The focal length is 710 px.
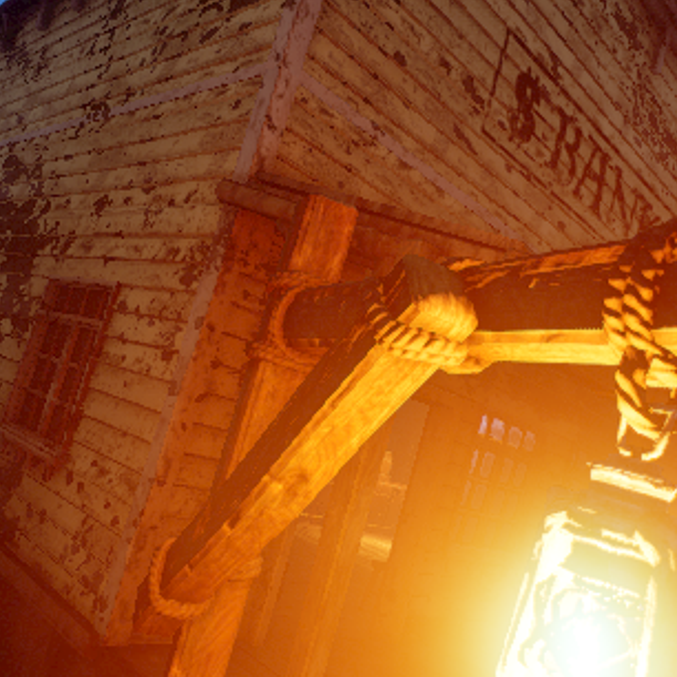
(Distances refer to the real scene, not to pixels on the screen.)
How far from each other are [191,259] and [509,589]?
5.22 meters

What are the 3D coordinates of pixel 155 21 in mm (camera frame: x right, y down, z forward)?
(-1715, -2970, 6704)

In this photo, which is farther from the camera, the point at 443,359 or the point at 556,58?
the point at 556,58

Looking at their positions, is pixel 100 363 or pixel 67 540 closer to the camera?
pixel 67 540

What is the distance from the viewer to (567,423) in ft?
27.1

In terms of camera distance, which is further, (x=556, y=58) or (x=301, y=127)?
(x=556, y=58)

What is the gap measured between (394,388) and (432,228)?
2.43 m

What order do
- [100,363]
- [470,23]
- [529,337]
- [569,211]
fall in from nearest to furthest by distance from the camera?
[529,337], [100,363], [470,23], [569,211]

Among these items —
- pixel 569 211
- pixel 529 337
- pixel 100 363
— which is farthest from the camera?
pixel 569 211

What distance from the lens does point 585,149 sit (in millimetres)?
7861

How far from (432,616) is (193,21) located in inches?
231

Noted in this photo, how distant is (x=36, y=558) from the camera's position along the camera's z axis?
5380 millimetres

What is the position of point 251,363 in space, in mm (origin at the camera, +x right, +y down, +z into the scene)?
(-271, 80, 2183)

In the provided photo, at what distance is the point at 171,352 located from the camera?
16.1 ft

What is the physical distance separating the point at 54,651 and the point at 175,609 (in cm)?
385

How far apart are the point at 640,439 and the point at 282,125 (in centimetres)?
355

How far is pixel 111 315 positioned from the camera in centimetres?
566

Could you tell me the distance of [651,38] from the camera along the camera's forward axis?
863cm

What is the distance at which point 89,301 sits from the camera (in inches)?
253

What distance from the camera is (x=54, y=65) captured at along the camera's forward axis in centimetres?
848

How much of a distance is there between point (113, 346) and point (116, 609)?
6.53 feet

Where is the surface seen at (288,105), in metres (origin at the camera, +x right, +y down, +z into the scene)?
(-0.35, -1.62, 4.98)

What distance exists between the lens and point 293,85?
499cm
